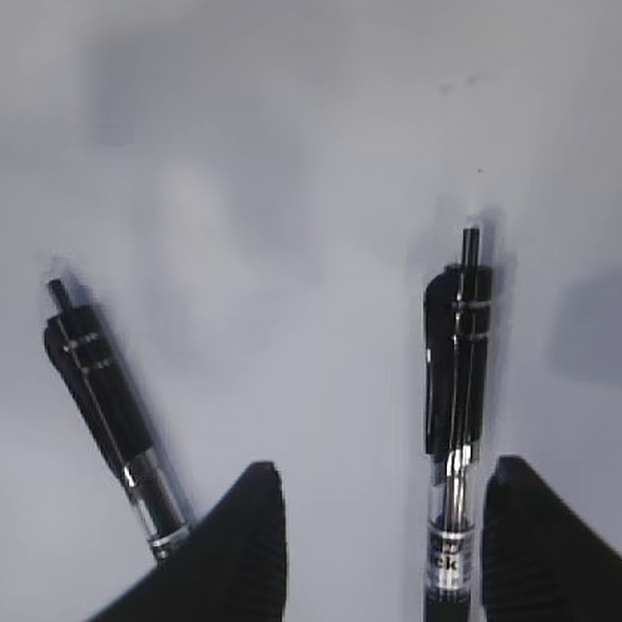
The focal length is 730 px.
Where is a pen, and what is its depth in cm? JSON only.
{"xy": [80, 352], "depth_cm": 19.3}
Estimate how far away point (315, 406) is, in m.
0.19
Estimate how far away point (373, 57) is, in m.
0.17
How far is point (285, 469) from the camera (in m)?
0.20
